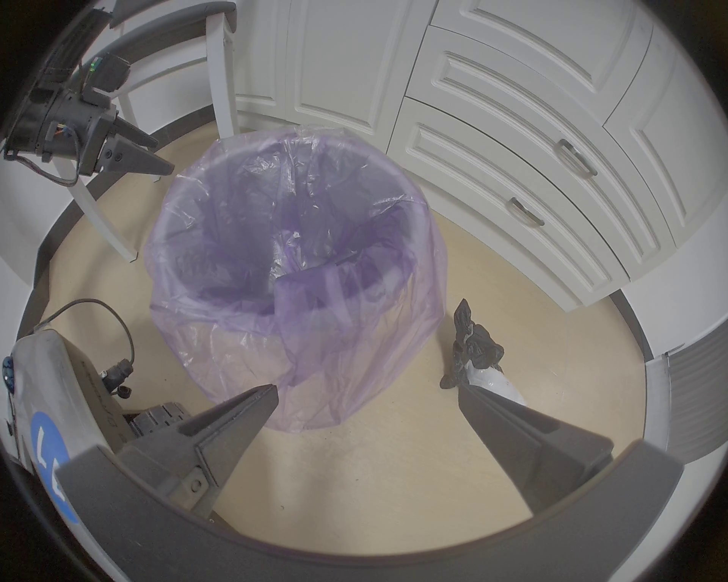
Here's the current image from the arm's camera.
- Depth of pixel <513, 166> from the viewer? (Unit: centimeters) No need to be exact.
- 33 cm.
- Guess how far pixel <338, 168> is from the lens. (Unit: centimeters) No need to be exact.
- 20 cm.
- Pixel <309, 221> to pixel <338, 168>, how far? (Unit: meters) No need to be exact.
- 0.08 m.
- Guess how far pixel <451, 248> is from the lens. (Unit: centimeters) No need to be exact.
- 50 cm.
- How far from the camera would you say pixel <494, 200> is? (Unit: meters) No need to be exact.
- 0.42 m.
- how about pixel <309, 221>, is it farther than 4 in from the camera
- Yes.
